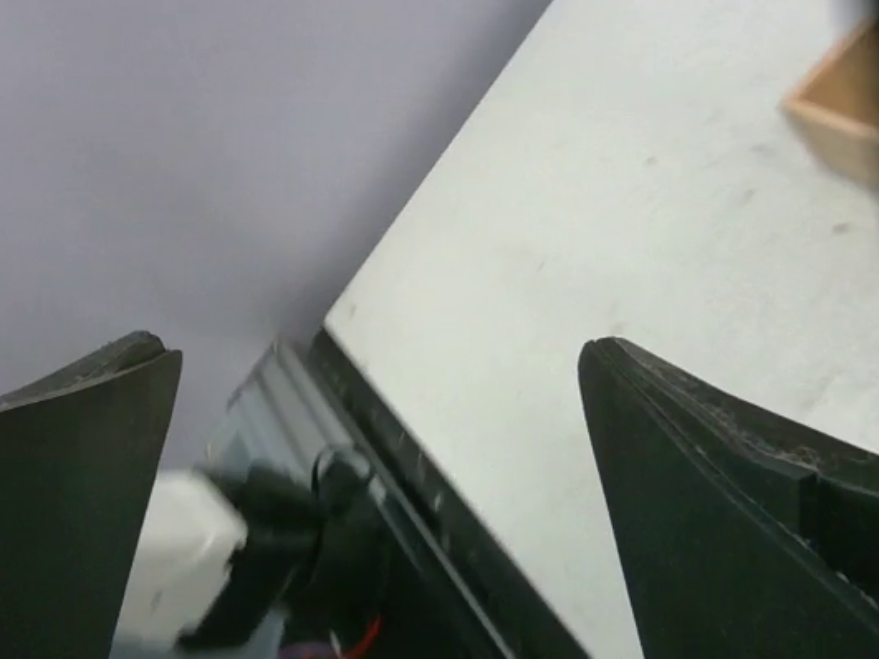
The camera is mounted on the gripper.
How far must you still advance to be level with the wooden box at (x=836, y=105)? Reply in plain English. Around 7.9 inches forward.
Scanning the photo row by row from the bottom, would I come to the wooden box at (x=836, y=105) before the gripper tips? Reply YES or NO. NO.
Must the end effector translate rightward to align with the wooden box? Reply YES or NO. YES
